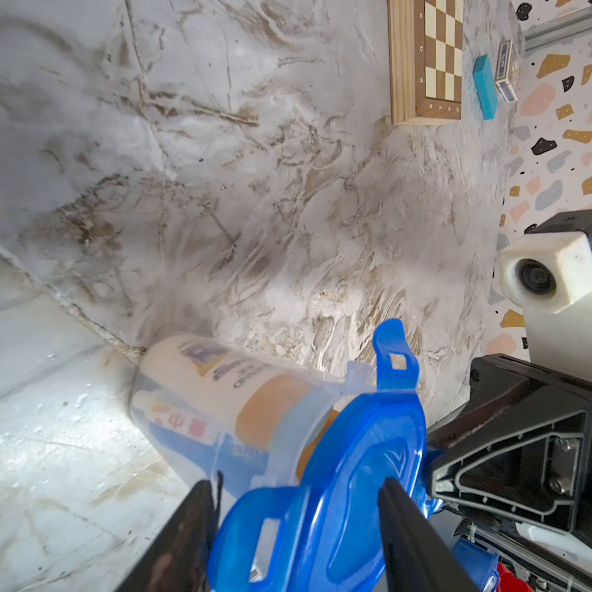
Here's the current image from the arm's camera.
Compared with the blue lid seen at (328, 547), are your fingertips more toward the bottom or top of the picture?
top
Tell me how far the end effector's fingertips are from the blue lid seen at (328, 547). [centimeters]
2.3
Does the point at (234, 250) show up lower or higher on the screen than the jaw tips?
higher
